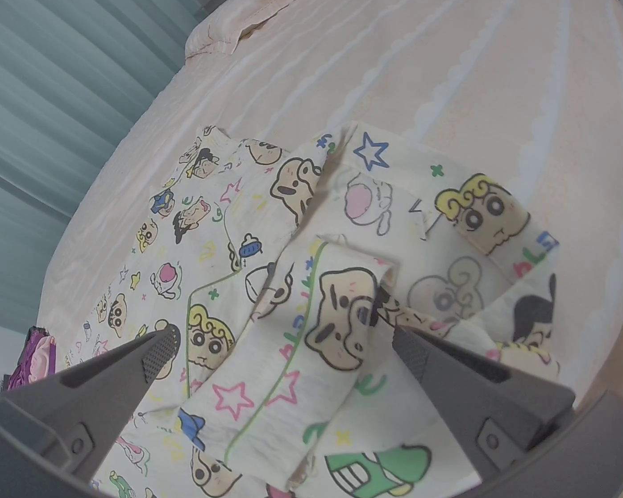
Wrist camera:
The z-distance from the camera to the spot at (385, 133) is 0.128 m.
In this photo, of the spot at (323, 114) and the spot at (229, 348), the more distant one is the spot at (323, 114).
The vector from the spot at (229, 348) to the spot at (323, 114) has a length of 0.215 m.
